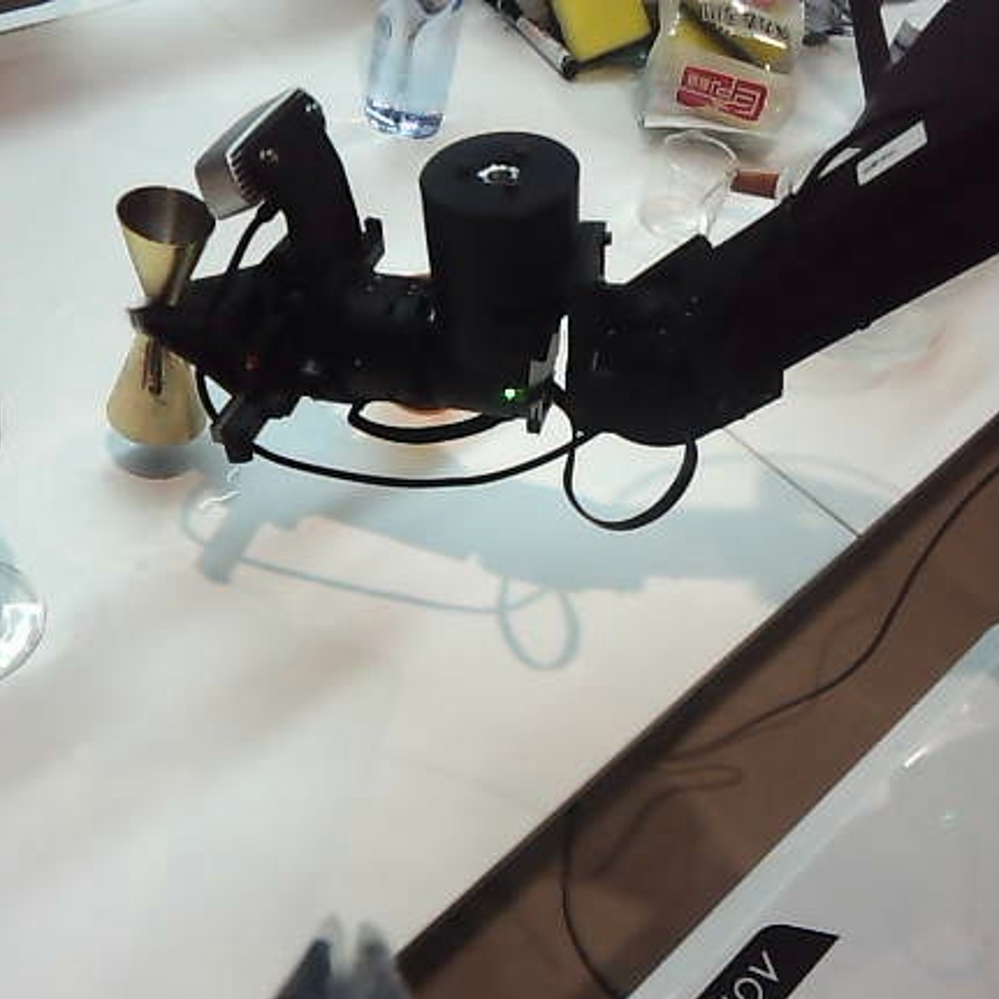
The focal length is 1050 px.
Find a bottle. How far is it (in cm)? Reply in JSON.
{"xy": [413, 52], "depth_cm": 76.2}
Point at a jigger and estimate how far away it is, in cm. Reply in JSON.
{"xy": [165, 221], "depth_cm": 48.3}
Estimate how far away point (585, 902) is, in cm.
123.1
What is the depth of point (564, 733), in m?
0.54
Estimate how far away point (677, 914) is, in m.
1.24
